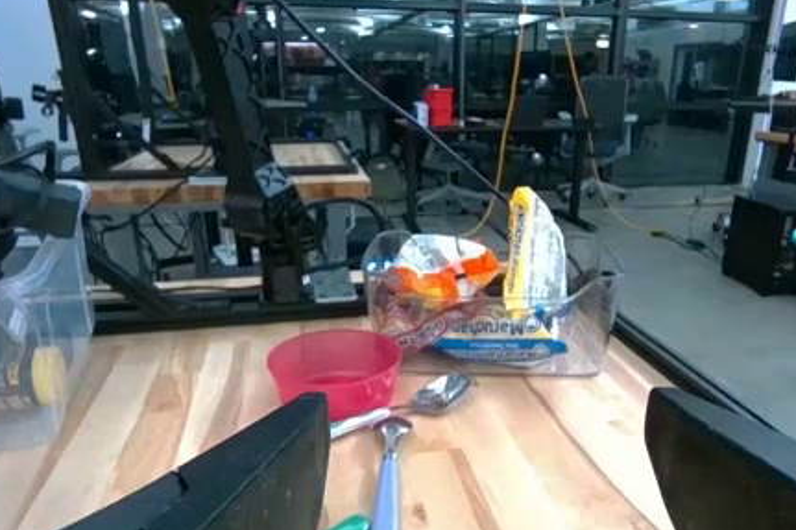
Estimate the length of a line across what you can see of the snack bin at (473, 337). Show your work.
True span ≈ 25.2 cm
Edges: (367, 301), (616, 306)
Span in the image = √((616 − 367)² + (306 − 301)²) = 249 px
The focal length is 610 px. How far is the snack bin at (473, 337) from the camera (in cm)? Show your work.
Depth = focal length × true span ÷ span in the image = 610 × 25.2 ÷ 249 = 61.7 cm
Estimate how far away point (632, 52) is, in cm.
466.4
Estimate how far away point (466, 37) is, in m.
4.29
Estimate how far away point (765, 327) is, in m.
2.84
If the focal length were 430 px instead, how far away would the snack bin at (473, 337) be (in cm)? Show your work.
Depth = focal length × true span ÷ span in the image = 430 × 25.2 ÷ 249 = 43.5 cm
